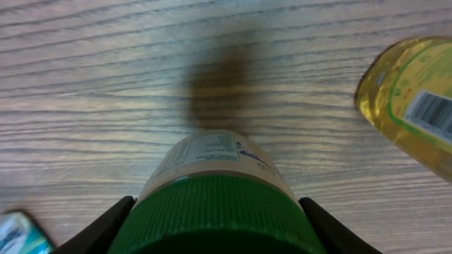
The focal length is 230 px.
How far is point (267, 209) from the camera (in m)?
0.07
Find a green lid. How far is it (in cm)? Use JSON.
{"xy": [223, 214], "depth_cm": 6.0}
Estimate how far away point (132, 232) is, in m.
0.06
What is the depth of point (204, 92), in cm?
15.4
